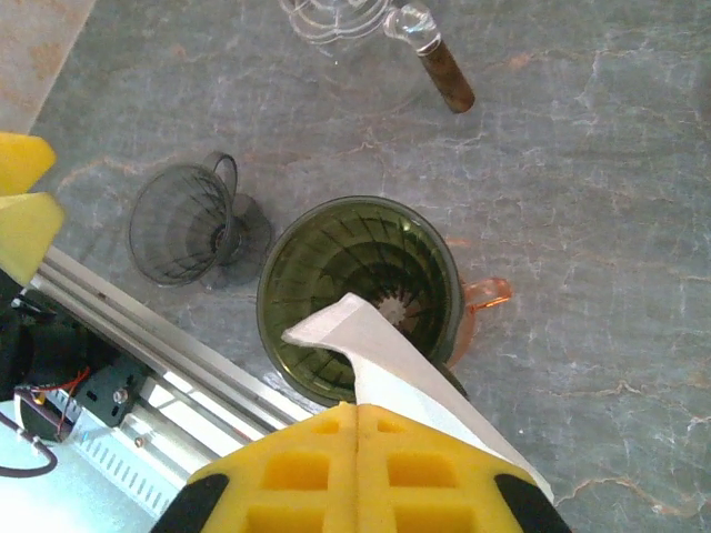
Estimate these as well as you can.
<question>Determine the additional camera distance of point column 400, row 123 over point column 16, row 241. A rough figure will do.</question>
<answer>22 cm</answer>
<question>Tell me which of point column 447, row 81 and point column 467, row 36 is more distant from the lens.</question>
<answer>Point column 467, row 36</answer>
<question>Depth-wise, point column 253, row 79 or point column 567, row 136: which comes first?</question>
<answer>Point column 567, row 136</answer>
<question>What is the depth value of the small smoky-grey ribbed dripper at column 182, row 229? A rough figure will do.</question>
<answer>40 cm</answer>
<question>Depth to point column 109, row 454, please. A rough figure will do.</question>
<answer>44 cm</answer>
